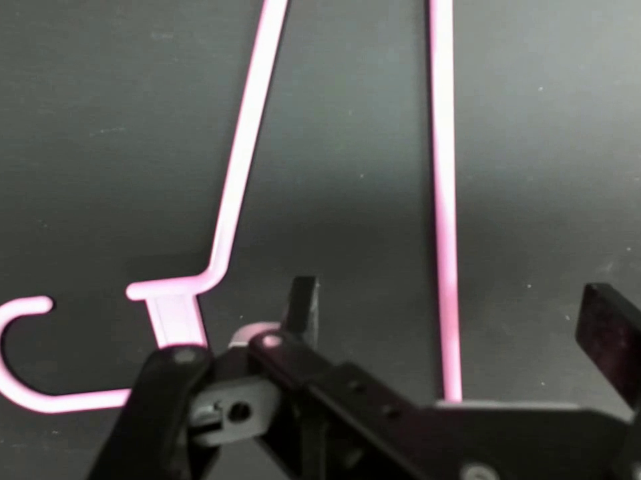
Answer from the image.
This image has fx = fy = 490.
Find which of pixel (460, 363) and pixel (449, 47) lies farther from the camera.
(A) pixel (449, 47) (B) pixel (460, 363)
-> (B) pixel (460, 363)
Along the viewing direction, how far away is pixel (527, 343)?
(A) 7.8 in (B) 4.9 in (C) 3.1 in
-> (A) 7.8 in
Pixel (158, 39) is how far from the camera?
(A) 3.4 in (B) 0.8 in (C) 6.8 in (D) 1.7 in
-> (C) 6.8 in
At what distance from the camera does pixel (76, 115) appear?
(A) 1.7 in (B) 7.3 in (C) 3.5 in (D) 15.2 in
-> (B) 7.3 in
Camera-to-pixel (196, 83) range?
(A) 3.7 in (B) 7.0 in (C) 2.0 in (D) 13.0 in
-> (B) 7.0 in
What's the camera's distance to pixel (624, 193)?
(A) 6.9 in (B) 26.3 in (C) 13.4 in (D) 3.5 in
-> (A) 6.9 in
